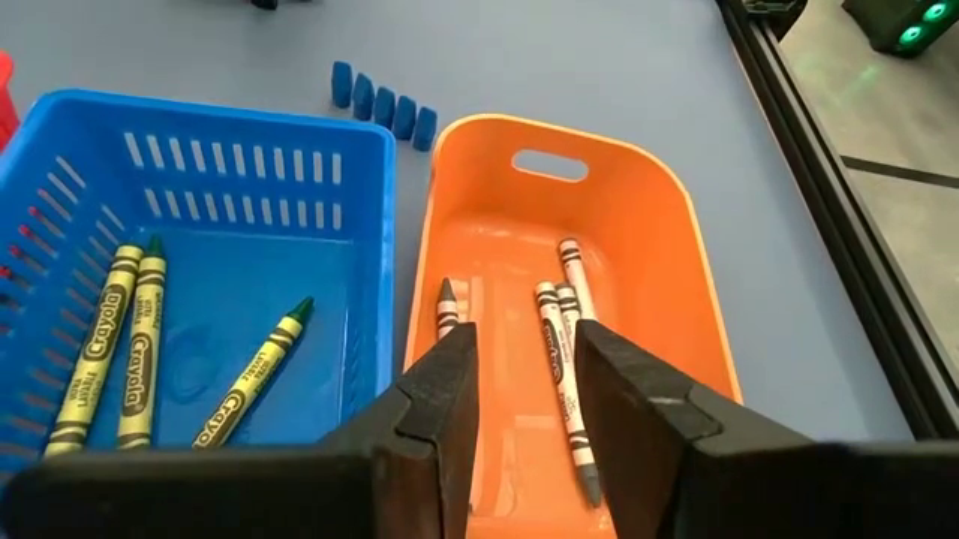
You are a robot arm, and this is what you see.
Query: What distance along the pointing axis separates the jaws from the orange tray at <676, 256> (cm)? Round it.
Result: 8 cm
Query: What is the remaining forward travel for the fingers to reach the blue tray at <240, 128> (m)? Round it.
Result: 0.08 m
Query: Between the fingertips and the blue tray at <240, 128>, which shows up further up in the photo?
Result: the blue tray at <240, 128>
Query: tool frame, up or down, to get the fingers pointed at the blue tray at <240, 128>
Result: up
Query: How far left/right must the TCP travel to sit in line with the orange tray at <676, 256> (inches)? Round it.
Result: right 3 in
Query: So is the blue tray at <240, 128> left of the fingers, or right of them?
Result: left
